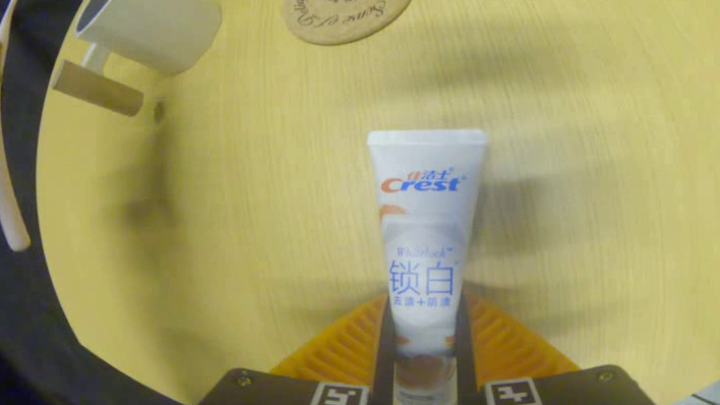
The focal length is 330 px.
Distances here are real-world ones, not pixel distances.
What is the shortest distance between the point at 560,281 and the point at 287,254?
0.137 metres

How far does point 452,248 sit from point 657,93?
14.1cm

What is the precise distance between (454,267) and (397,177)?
0.042m

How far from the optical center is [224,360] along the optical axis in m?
0.191

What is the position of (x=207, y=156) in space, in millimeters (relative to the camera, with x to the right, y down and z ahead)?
(-98, -30, 190)

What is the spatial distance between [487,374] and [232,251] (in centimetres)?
15.4

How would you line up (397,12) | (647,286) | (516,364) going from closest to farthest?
(516,364) < (647,286) < (397,12)

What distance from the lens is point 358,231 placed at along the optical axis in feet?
0.514

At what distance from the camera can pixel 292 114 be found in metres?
0.169

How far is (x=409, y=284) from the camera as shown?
0.381 ft

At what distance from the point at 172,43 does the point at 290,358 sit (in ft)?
0.710

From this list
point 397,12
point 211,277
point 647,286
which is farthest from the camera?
point 211,277

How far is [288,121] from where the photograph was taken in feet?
0.558

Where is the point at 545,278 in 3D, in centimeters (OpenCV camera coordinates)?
(8.2, 4.2, 12.8)

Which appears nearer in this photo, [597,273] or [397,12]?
[597,273]

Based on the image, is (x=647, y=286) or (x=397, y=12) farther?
(x=397, y=12)

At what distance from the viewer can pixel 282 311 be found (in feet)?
0.566

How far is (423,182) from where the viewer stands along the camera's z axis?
0.106 metres

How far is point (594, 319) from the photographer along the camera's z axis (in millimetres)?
119

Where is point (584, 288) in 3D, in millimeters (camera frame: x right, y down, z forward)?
(101, 50, 121)

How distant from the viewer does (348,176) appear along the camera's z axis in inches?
6.23

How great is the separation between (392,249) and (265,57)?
0.151m

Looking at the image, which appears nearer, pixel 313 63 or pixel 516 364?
pixel 516 364
